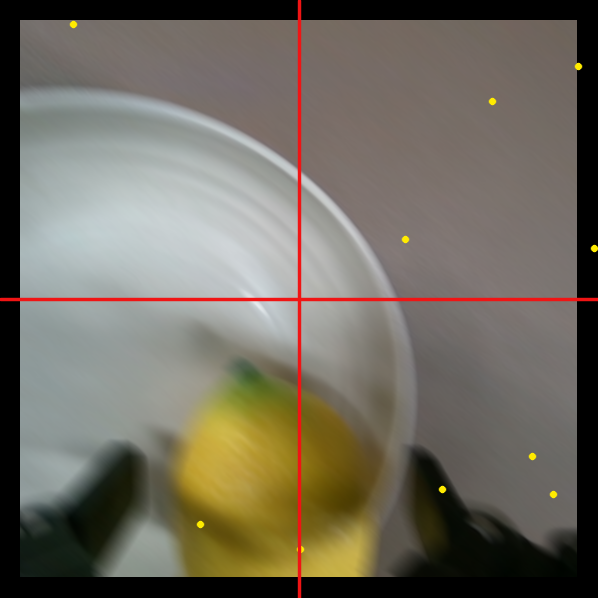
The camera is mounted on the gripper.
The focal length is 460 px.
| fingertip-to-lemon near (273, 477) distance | 0.05m |
